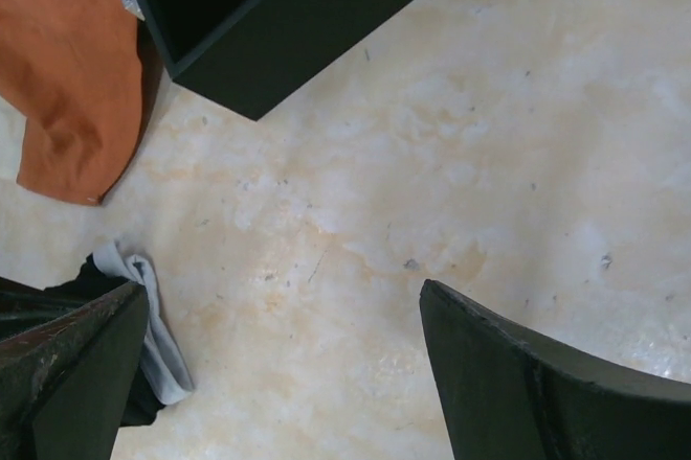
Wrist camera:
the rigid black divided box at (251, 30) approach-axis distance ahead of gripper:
4.9 inches
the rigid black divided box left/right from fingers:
left: 0.6 inches
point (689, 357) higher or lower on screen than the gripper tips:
lower
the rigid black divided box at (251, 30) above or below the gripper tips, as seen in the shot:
above
